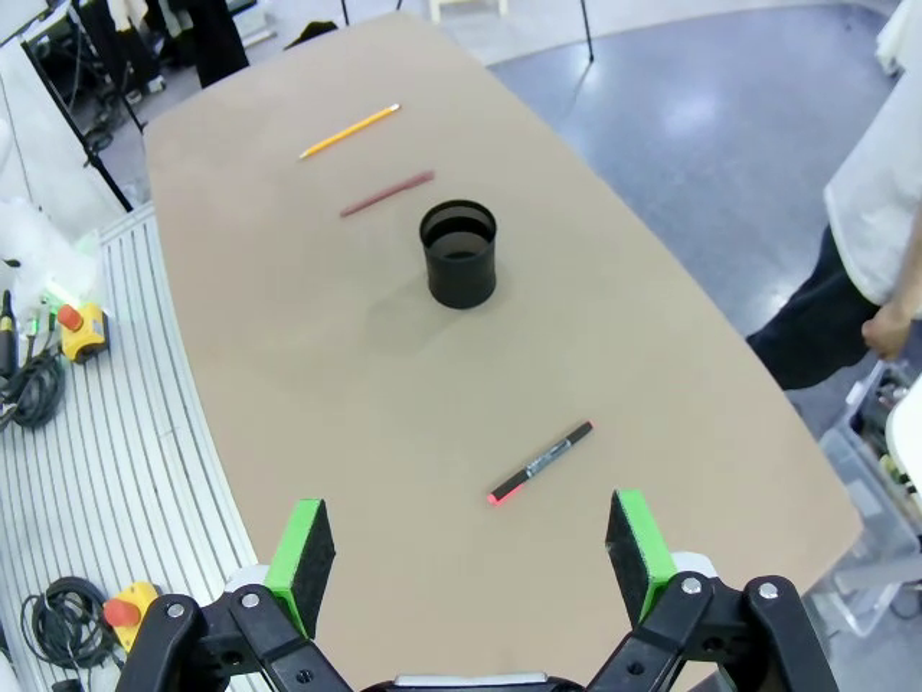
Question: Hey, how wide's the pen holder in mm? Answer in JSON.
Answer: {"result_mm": 70}

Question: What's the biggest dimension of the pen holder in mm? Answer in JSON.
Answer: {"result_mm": 121}

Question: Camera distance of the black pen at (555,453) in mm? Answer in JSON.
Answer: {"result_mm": 521}

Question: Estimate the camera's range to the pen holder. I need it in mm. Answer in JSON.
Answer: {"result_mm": 592}

